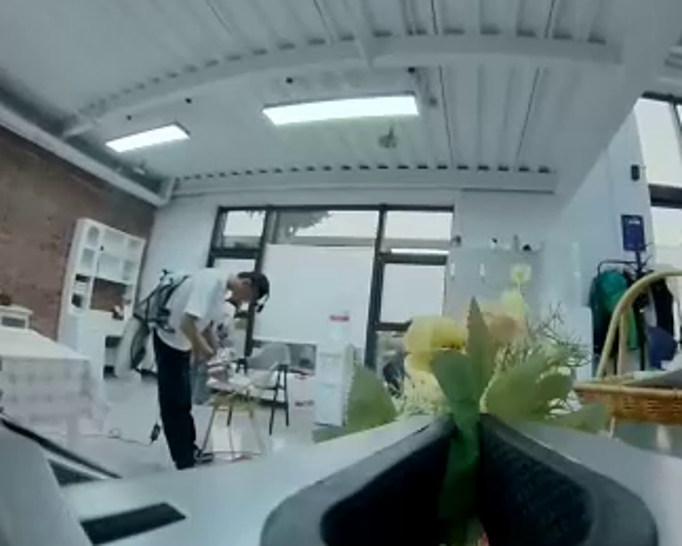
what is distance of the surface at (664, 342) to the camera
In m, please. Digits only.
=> 1.721
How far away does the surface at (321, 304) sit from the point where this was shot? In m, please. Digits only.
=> 3.889
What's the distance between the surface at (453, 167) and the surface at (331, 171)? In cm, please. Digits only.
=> 147.9
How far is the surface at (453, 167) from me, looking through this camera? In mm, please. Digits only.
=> 3309
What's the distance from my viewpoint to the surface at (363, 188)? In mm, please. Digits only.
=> 3878
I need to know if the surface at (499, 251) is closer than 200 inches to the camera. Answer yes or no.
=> Yes.
